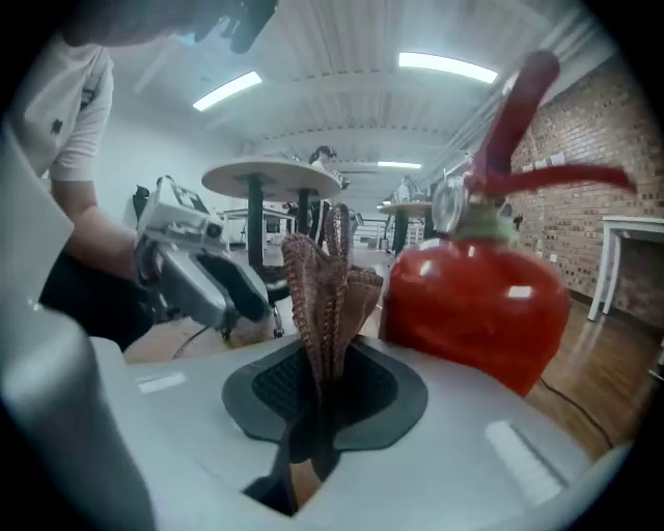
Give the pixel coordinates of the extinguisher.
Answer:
[473, 296]

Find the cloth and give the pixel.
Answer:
(324, 300)

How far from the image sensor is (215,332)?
1.632ft
